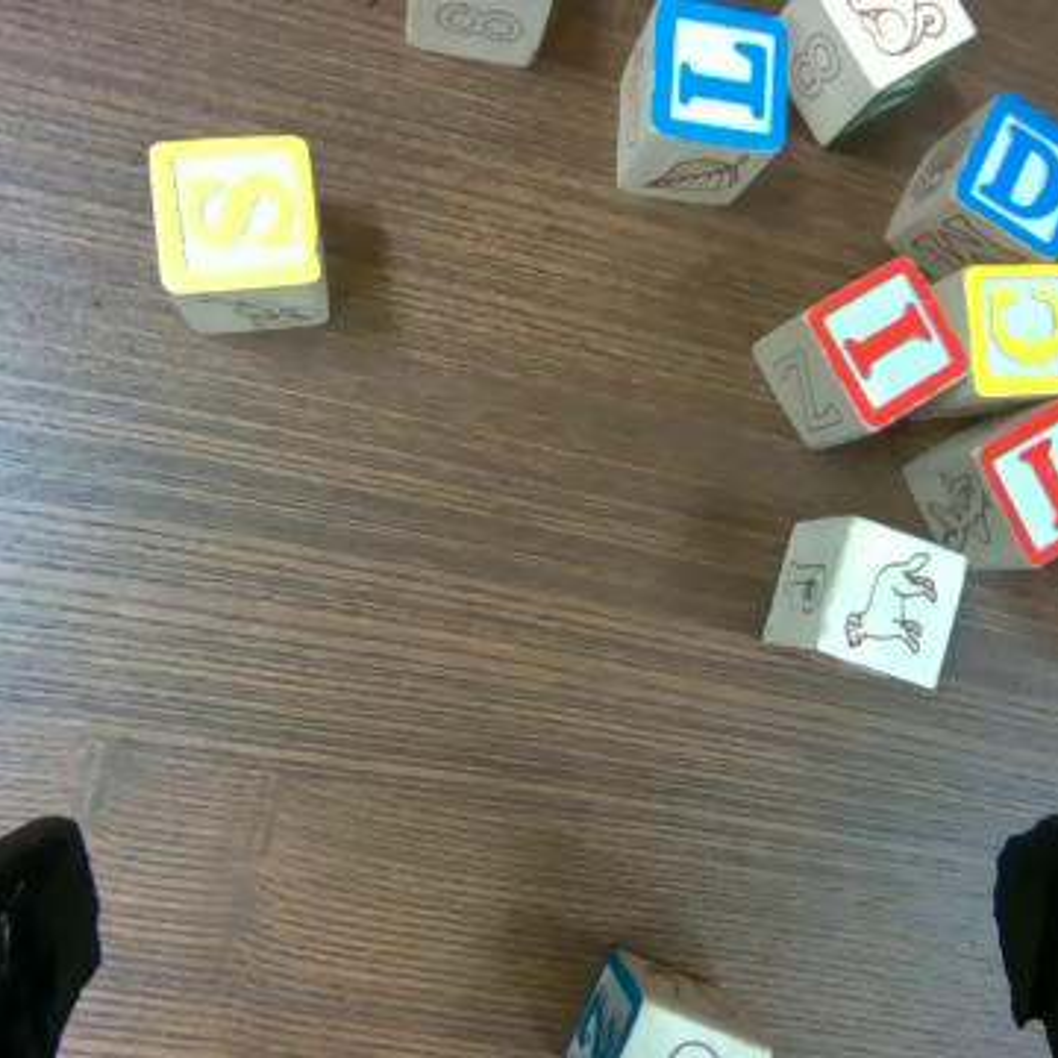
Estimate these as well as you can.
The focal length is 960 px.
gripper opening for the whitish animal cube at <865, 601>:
3.9 cm
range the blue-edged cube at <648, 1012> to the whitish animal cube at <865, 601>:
9.3 cm
